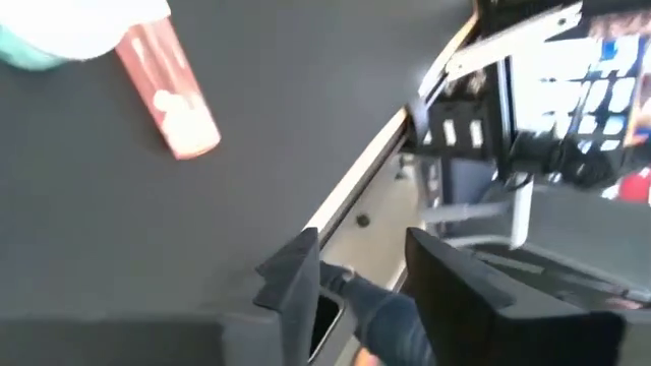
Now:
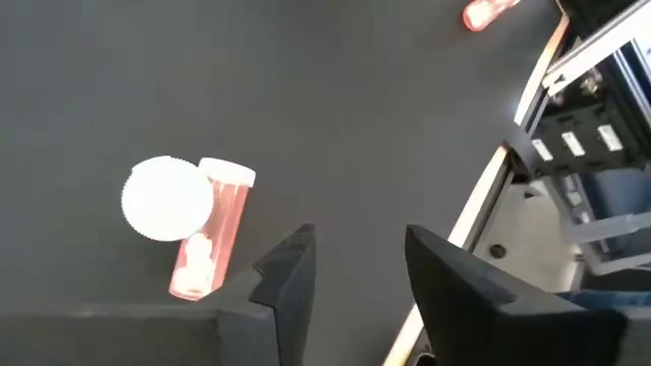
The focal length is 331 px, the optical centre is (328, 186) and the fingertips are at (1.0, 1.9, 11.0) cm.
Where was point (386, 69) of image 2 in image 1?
out of view
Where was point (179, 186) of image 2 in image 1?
out of view
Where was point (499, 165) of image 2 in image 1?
[396, 128]
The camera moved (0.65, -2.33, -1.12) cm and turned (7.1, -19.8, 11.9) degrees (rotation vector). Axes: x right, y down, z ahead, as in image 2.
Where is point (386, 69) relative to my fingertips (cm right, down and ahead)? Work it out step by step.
Same point in image 1: out of view, so can't triangulate
Depth ≈ 23.3 cm
Right of the camera = (x − centre x) × depth ÷ focal length = (386 − 328) × 23.3 ÷ 331 = 4.1 cm
Down from the camera = (y − centre y) × depth ÷ focal length = (69 − 186) × 23.3 ÷ 331 = -8.2 cm
Offset = (right, down, depth) − fingertips = (4.1, -8.2, 23.3) − (1.0, 1.9, 11.0) = (3.1, -10.1, 12.3) cm
Would the fingertips close on that exact spot? no
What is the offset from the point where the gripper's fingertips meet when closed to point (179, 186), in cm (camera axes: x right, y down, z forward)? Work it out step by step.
Same point in image 1: out of view, so can't triangulate
Depth ≈ 10.0 cm
Right of the camera = (x − centre x) × depth ÷ focal length = (179 − 328) × 10.0 ÷ 331 = -4.5 cm
Down from the camera = (y − centre y) × depth ÷ focal length = (186 − 186) × 10.0 ÷ 331 = 0.0 cm
Offset = (right, down, depth) − fingertips = (-4.5, 0.0, 10.0) − (1.0, 1.9, 11.0) = (-5.5, -1.9, -1.0) cm
Would the fingertips close on that exact spot? no
